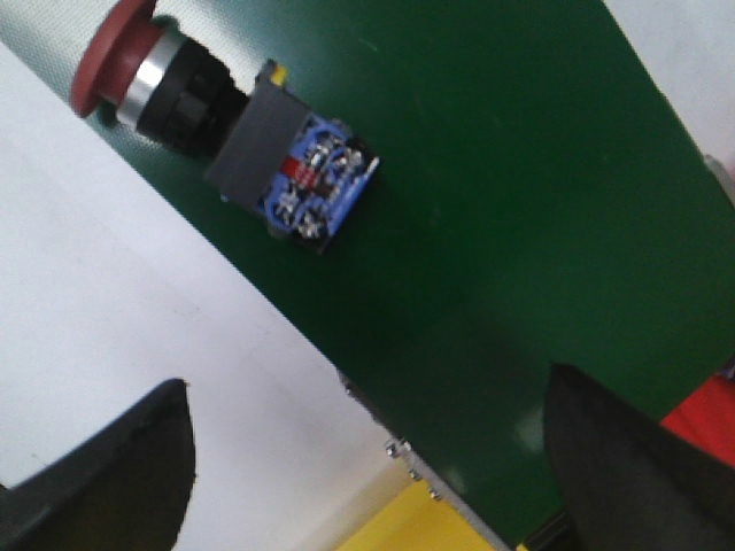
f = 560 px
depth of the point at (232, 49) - 173 millimeters.
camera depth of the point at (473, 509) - 228 millimeters.
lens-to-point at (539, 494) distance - 233 millimeters.
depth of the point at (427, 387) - 212 millimeters.
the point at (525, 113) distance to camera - 195 millimeters.
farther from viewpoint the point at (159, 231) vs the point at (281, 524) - The point at (281, 524).
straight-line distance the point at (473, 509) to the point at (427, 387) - 58 millimeters.
